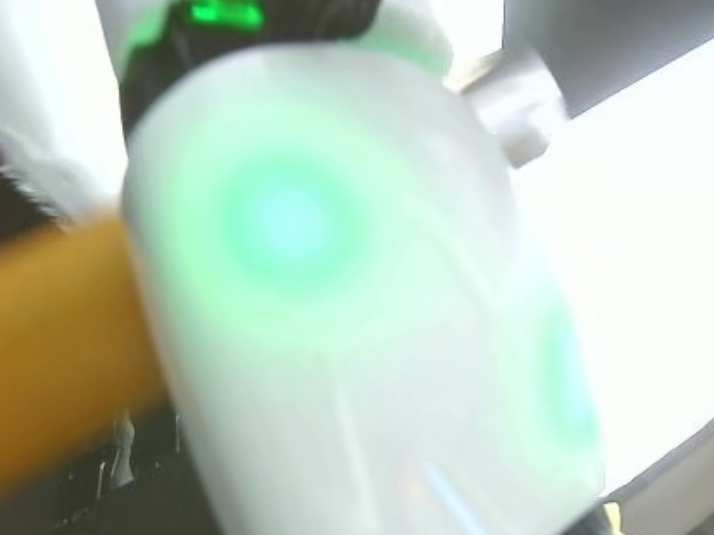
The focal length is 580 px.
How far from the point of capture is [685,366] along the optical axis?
1.982 feet

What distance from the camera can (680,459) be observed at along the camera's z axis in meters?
1.886

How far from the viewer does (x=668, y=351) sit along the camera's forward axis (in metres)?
0.569

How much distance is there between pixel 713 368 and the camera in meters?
0.631

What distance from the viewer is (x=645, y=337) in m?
0.540

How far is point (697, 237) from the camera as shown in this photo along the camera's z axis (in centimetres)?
48.8

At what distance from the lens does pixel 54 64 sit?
0.235 metres

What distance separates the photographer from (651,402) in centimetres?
61.7
